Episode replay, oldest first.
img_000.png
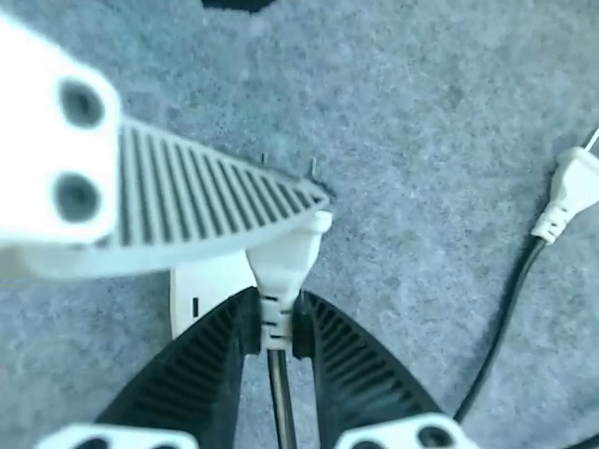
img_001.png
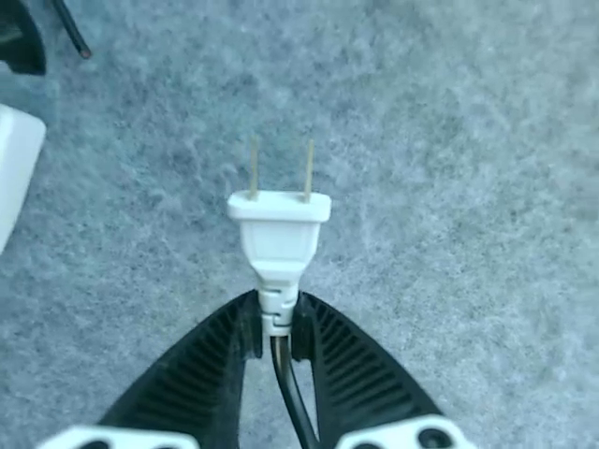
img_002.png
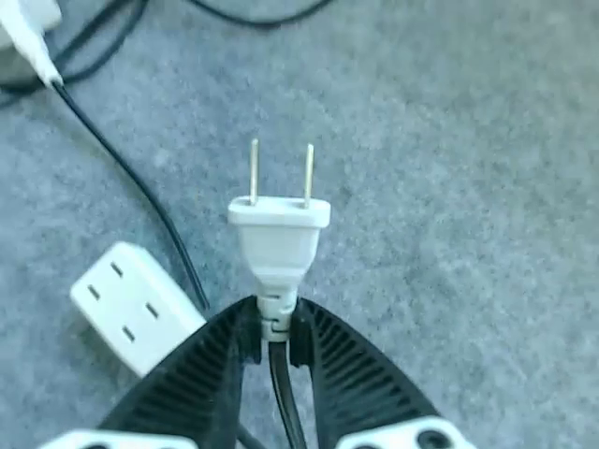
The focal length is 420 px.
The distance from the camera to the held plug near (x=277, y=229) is 0.106 metres.
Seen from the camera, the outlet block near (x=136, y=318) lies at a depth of 0.162 metres.
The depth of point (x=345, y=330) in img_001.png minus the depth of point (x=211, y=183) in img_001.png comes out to -0.036 metres.
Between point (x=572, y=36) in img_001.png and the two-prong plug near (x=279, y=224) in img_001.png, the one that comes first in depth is the two-prong plug near (x=279, y=224) in img_001.png.
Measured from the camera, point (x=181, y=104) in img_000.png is 0.174 metres away.
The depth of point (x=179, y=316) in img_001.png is 0.146 metres.
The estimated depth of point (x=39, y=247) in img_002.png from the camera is 0.188 metres.
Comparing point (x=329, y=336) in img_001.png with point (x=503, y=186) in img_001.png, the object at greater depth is point (x=503, y=186) in img_001.png.
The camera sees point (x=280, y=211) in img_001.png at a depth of 0.102 metres.
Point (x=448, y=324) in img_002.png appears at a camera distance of 0.191 metres.
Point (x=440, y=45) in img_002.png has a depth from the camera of 0.242 metres.
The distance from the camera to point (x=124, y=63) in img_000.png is 0.175 metres.
